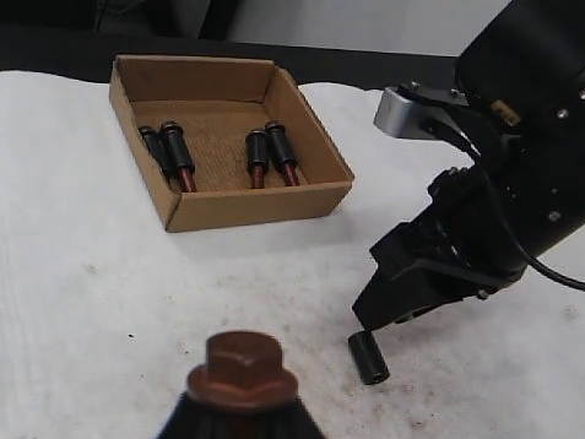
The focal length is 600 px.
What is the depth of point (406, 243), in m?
0.313
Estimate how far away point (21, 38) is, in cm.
52.4
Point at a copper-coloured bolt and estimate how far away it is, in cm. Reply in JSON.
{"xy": [242, 368], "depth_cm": 10.3}
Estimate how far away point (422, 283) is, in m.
0.351
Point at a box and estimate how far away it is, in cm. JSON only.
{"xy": [243, 204], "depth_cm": 44.3}
